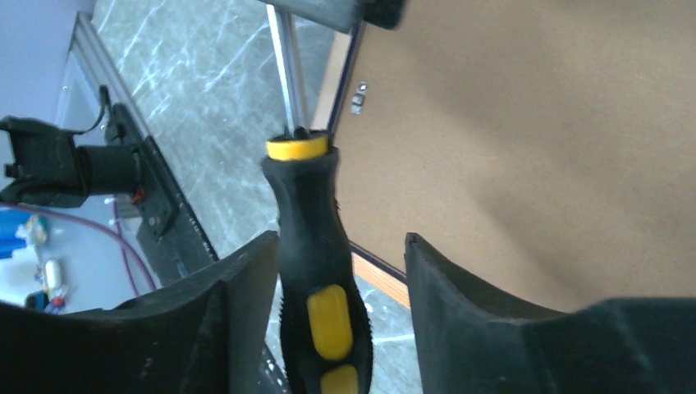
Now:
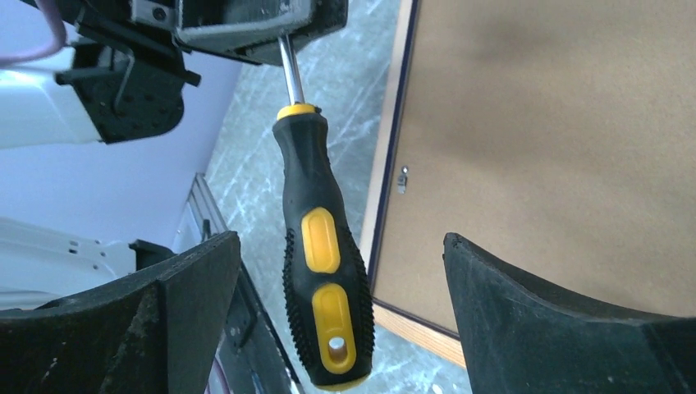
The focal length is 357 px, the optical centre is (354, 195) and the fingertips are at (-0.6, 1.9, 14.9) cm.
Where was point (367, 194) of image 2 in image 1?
[315, 104]
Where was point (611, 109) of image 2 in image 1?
[610, 83]
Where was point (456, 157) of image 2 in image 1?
[425, 89]
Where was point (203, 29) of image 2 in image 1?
out of view
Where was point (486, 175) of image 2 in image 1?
[455, 120]
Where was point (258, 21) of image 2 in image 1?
out of view
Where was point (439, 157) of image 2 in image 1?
[405, 83]
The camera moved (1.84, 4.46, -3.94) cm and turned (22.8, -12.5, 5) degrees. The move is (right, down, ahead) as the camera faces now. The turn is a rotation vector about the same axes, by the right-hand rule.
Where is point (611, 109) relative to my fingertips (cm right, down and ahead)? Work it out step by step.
Match in image 1: (610, 83)
Lens distortion: small
Corrected for the turn = (610, 83) rotated by (-22.8, 12.5, -5) degrees = (723, 193)
Disparity in x = 723 − 611 = 112 px
Pixels from centre = 723 − 354 = 369 px
Depth = (focal length × move right − pixels from centre × move ahead) / disparity = (357 × 1.84 − 369 × (-3.94)) / 112 = (656.88 − (-1453.86)) / 112 = 2110.74 / 112 = 18.8 cm
Right of the camera ≈ 13.7 cm
Down from the camera ≈ -4.6 cm
From the fingertips = (right, down, depth) − fingertips = (13.7, -4.6, 18.8) − (-0.6, 1.9, 14.9) = (14.3, -6.5, 3.9) cm
Between the fingers? no
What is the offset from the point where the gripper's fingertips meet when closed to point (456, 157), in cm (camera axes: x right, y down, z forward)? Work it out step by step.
Match in image 1: (425, 89)
Lens distortion: small
Corrected for the turn = (425, 89) rotated by (-22.8, 12.5, -5) degrees = (503, 223)
Disparity in y = 223 − 157 = 66 px
Pixels from centre = 223 − 195 = 28 px
Depth = (focal length × move down − pixels from centre × move ahead) / disparity = (357 × 4.46 − 28 × (-3.94)) / 66 = (1592.22 − (-110.32)) / 66 = 1702.54 / 66 = 25.8 cm
Right of the camera = (x − centre x) × depth / focal length = (456 − 354) × 25.8 / 357 = 7.4 cm
Down from the camera = (y − centre y) × depth / focal length = (157 − 195) × 25.8 / 357 = -2.7 cm
From the fingertips = (right, down, depth) − fingertips = (7.4, -2.7, 25.8) − (-0.6, 1.9, 14.9) = (8.0, -4.6, 10.9) cm
Between the fingers? no
